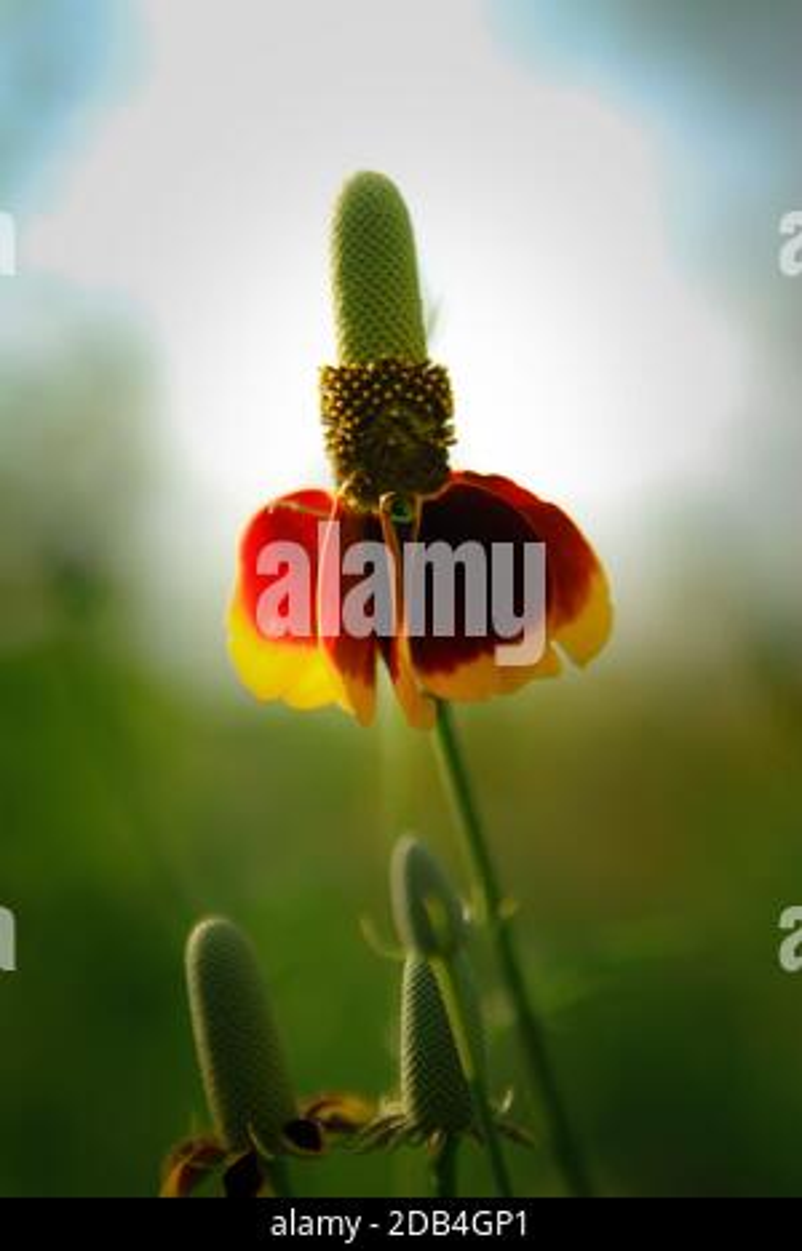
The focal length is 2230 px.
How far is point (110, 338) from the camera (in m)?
0.318
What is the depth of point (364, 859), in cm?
31.5
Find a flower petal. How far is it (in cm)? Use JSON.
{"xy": [461, 648], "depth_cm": 24.9}
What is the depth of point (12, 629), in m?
0.324
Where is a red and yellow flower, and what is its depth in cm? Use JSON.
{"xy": [402, 506], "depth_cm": 25.3}
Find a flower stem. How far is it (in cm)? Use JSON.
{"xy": [506, 958], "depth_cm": 22.4}
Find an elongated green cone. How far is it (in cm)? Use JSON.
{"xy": [236, 1041], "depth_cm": 22.9}
